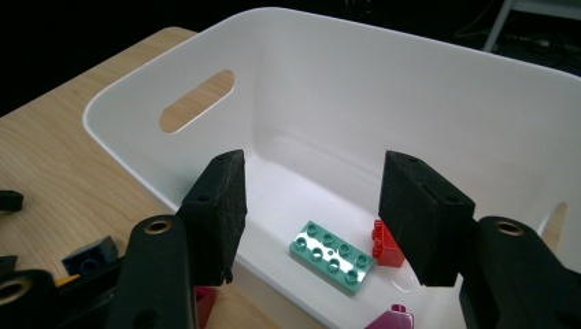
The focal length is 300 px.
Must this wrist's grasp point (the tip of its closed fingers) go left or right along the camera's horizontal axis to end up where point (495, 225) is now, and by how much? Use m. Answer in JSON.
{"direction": "right", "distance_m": 0.039}

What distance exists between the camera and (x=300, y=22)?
0.800ft

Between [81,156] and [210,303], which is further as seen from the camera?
[81,156]

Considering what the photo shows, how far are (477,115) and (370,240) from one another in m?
0.131

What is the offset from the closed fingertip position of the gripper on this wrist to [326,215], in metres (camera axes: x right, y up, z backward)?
(0.027, -0.040, -0.171)

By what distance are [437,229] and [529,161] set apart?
0.555 feet

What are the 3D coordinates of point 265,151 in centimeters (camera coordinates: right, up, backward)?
(-2.7, 1.6, -33.7)

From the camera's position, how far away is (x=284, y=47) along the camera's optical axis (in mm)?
270

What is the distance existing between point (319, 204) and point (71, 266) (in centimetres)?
22.3

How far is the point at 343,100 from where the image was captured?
269mm

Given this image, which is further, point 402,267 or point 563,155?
point 402,267

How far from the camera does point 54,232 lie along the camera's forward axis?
303 millimetres

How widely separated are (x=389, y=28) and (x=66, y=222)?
187.5 cm

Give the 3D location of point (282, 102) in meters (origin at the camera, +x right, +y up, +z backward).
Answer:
(-0.006, 0.066, -0.310)

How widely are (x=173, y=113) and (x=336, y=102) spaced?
24.8 centimetres

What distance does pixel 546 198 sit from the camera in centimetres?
17.9

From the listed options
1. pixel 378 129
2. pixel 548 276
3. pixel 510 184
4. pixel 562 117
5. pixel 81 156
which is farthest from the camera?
pixel 81 156

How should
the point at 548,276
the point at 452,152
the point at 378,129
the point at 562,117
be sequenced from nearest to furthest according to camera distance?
the point at 548,276 → the point at 562,117 → the point at 452,152 → the point at 378,129

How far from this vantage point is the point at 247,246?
27.0 cm

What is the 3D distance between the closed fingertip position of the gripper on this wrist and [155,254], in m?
0.064

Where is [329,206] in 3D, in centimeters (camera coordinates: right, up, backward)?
(3.9, -4.0, -28.9)

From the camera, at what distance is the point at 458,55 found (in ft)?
0.615

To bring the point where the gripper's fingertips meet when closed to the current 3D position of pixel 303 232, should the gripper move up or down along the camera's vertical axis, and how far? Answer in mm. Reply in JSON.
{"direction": "down", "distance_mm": 51}

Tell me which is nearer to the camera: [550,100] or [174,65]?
[550,100]

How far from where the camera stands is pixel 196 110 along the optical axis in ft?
1.350

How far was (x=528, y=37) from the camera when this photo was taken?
1.599m

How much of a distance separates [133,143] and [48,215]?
0.190 metres
